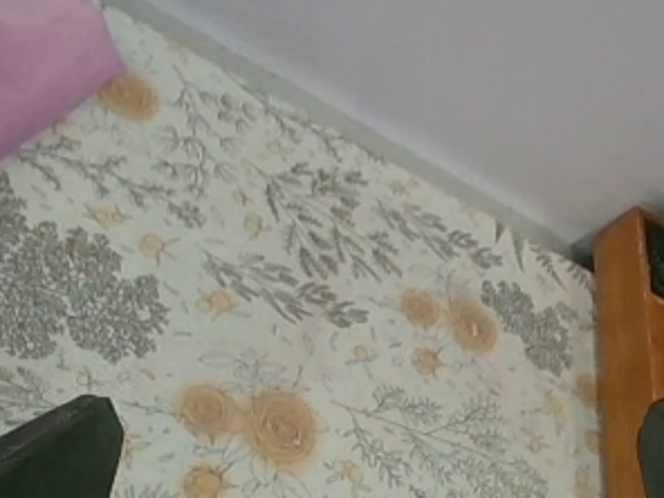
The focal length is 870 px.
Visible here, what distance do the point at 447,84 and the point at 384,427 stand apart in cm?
25.1

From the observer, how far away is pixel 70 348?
422mm

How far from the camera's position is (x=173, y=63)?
56.5cm

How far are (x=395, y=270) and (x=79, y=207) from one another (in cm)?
20.1

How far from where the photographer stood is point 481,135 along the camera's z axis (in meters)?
0.639

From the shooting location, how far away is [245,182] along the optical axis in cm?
54.0

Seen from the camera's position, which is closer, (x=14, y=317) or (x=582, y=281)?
(x=14, y=317)

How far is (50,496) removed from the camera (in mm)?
123

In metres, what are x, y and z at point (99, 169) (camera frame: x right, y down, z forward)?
(-0.126, -0.043, 0.491)

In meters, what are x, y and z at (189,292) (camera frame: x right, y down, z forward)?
(-0.076, 0.024, 0.475)

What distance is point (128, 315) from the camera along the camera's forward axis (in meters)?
0.448

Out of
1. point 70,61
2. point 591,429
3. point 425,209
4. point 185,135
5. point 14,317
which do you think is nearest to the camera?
point 14,317

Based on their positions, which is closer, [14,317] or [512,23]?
[14,317]

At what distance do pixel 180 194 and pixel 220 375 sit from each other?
0.376ft

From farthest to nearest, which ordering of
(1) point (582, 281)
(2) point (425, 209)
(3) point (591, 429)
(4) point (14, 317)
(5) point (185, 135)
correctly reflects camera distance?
(1) point (582, 281) → (2) point (425, 209) → (3) point (591, 429) → (5) point (185, 135) → (4) point (14, 317)

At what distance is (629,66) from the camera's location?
1.879 ft

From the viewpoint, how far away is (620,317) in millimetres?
621

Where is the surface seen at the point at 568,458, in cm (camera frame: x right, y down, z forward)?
(15.4, 13.6, 55.0)

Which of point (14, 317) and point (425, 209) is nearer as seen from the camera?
point (14, 317)

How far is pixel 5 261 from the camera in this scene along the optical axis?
1.414 ft

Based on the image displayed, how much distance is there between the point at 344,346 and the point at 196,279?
9.4 centimetres

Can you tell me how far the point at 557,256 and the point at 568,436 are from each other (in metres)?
0.156

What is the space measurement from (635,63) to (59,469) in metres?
0.528
